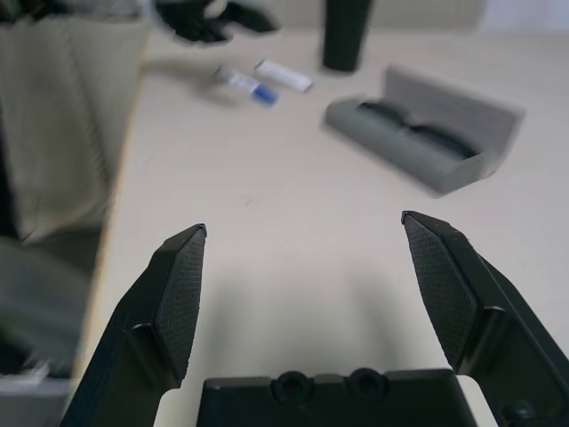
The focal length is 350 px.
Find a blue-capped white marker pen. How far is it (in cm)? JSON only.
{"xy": [224, 77], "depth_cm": 43.1}
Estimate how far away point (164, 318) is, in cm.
8.7
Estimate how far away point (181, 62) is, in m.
0.47
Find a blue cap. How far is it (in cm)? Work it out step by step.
Position in the image: (263, 93)
Opposite edges: (256, 88), (276, 102)
Size in the image = sqrt((276 - 256)^2 + (102 - 88)^2) = 24 px
Actual size: about 2.8 cm
Distance = focal length * actual size / size in the image = 350 * 2.8 / 24 = 40.8 cm
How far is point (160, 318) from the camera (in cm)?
8.4
